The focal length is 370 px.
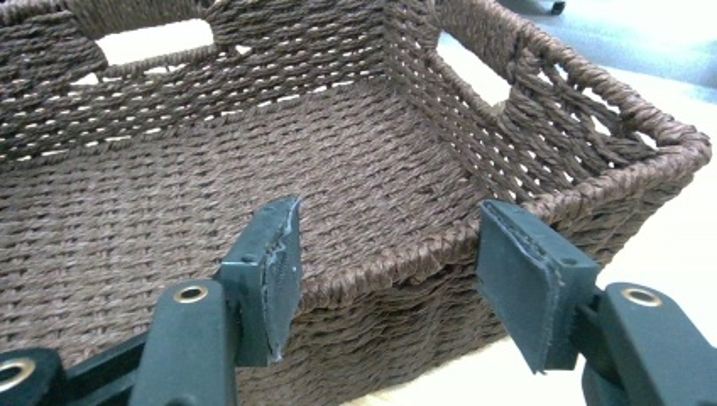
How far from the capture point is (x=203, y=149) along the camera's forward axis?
1.005 feet

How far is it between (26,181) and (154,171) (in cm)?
10.3

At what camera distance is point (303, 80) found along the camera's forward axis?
1.087ft

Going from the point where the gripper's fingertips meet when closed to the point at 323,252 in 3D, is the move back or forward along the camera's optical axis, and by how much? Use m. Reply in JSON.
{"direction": "forward", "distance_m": 0.129}

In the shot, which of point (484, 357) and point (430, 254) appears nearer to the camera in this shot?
point (430, 254)

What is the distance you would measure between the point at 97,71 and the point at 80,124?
0.155ft

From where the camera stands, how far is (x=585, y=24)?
5.102 feet

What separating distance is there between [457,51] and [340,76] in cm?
14.7

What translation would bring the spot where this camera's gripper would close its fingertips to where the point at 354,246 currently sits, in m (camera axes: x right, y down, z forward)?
(-0.011, 0.022, 0.132)

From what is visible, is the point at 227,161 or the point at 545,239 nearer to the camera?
the point at 545,239

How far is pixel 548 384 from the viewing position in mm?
191

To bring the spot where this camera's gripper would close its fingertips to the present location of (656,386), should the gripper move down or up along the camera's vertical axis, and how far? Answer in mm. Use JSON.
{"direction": "down", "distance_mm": 17}

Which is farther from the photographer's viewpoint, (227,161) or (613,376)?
(227,161)

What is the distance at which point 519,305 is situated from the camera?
81 mm

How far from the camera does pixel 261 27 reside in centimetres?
30.1

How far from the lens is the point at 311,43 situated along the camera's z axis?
0.318 m

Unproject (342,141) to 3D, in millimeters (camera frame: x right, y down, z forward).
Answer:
(-13, -51, 303)

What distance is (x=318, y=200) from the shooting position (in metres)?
0.269

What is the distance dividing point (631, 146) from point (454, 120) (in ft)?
0.419

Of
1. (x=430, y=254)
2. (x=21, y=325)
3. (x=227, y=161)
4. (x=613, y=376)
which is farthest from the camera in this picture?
(x=227, y=161)

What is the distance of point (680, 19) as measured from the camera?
1.538 meters

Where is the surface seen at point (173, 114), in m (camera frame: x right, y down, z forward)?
(-0.160, -0.077, 0.317)

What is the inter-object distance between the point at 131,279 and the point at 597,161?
0.282 m

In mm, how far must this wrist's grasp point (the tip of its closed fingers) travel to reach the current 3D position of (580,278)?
55

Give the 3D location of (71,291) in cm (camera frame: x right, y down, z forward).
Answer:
(-18.4, 5.7, 23.5)

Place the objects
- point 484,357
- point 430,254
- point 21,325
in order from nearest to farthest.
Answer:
point 430,254
point 484,357
point 21,325

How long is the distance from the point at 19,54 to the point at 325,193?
246mm
